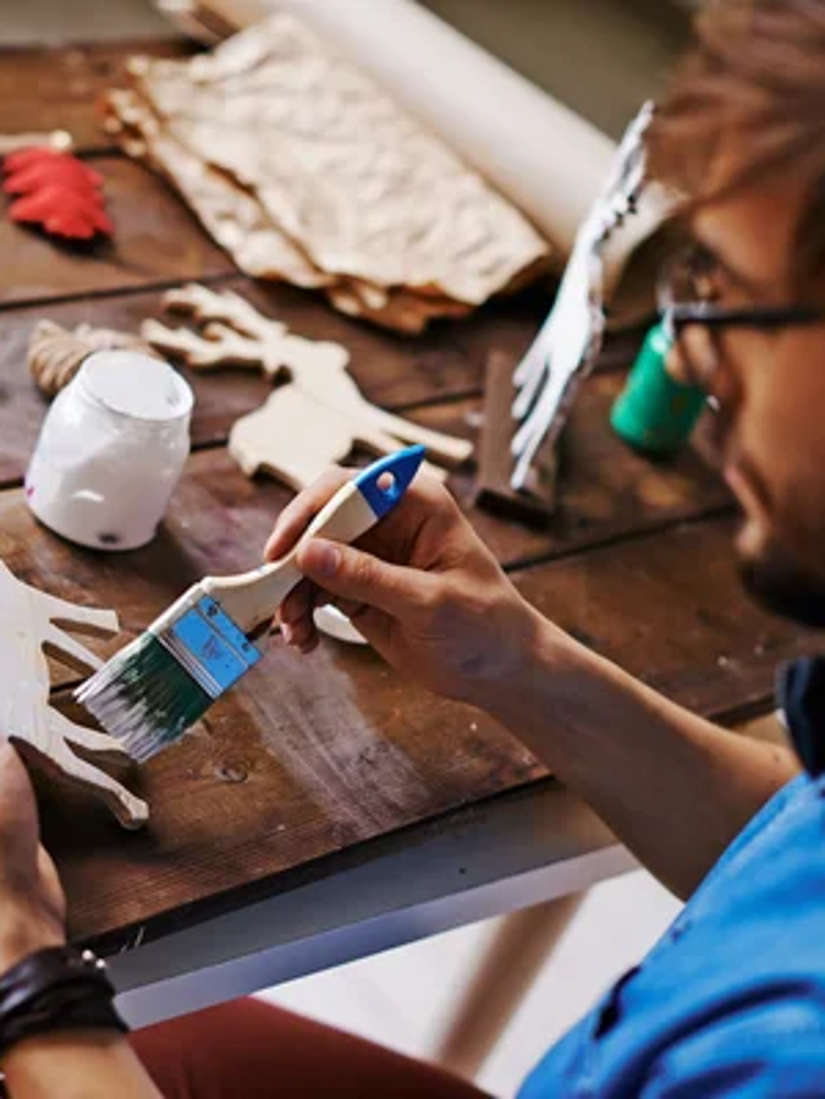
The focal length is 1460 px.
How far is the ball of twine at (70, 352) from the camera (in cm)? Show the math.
Edges: (34, 385), (145, 341)
True span ~ 10.4 cm
Span in pixels = sqrt((145 - 34)**2 + (385 - 341)**2) = 119 px
Depth = focal length * true span / span in pixels = 1460 * 10.4 / 119 = 127.6 cm
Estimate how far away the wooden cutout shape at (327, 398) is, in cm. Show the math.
Edges: (204, 285), (449, 466)
True span ~ 28.8 cm
Span in pixels = sqrt((449 - 204)**2 + (466 - 285)**2) = 305 px
Depth = focal length * true span / span in pixels = 1460 * 28.8 / 305 = 137.9 cm
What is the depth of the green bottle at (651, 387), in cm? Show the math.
Edges: (666, 323), (614, 432)
True span ~ 12.4 cm
Span in pixels = sqrt((666 - 614)**2 + (432 - 323)**2) = 121 px
Depth = focal length * true span / span in pixels = 1460 * 12.4 / 121 = 149.6 cm
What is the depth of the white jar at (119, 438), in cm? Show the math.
Edges: (146, 353), (78, 545)
True span ~ 15.6 cm
Span in pixels = sqrt((146 - 78)**2 + (545 - 353)**2) = 204 px
Depth = focal length * true span / span in pixels = 1460 * 15.6 / 204 = 111.6 cm
